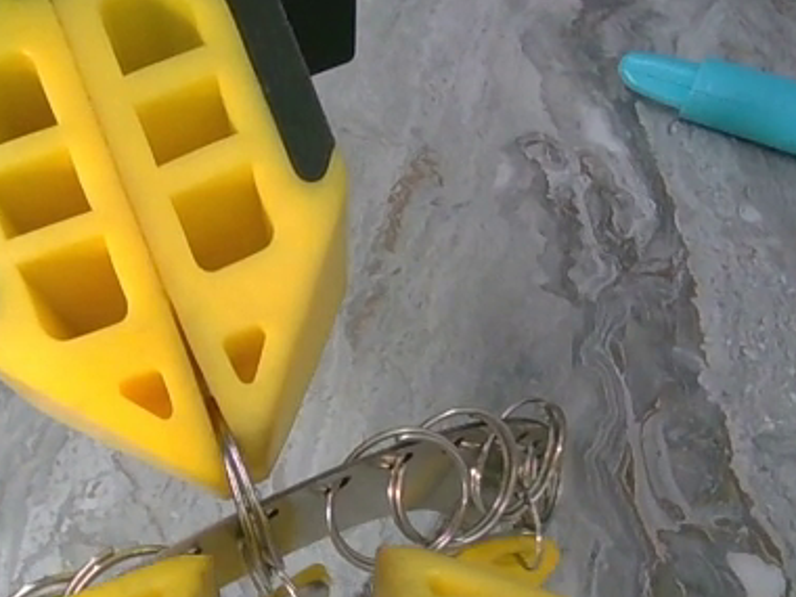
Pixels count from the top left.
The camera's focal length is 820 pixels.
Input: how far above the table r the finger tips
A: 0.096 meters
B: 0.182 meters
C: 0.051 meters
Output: B
